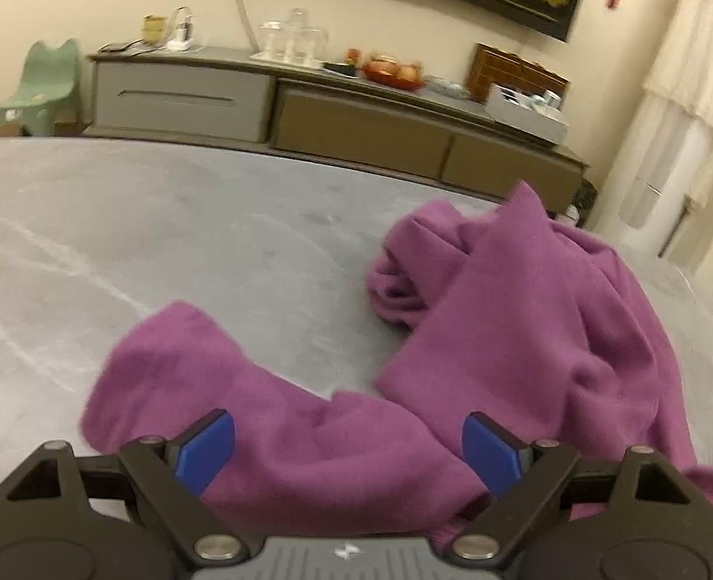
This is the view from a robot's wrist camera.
Prompt: Estimate how far from the lens point [383, 83] is. Roughly is fine.
Response: Approximately 144 centimeters.

Prompt: How far into the scene is point [329, 368], counting from the camera? Roughly is fine.
Response: It's about 29 centimeters away.

Prompt: Tell me how much more distant point [627, 225] is than point [372, 346]. Roughly is fine.
Response: Depth difference is 139 centimeters.

Prompt: Give the 3D distance separating point [355, 49] and point [372, 346]. Roughly is fine.
Response: The distance is about 164 centimeters.

Prompt: Is point [537, 551] further back in the scene than point [355, 49]? Reply YES or NO.
Response: NO.

Prompt: How far is point [448, 34] from me, looking through this camera? Roughly is fine.
Response: I'd estimate 158 centimeters.

Prompt: Estimate, in the real 3D scene, the distance from point [383, 83] to point [448, 34]. Roughly is fine.
Response: That's roughly 47 centimeters.

